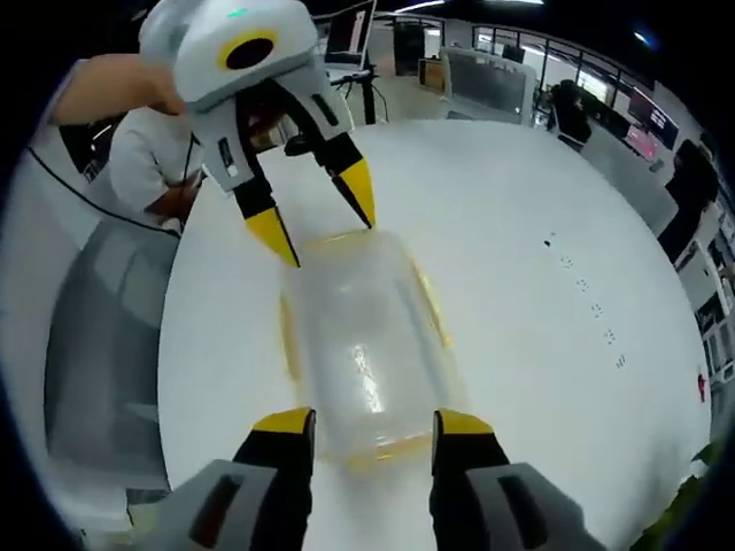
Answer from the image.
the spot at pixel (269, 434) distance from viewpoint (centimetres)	7
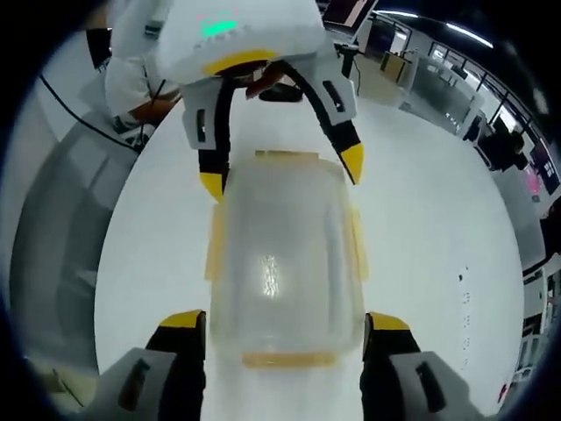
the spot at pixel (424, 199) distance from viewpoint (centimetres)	25
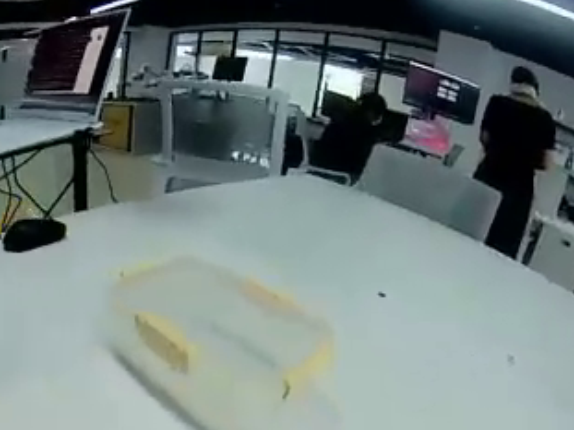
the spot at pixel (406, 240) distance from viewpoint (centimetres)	81
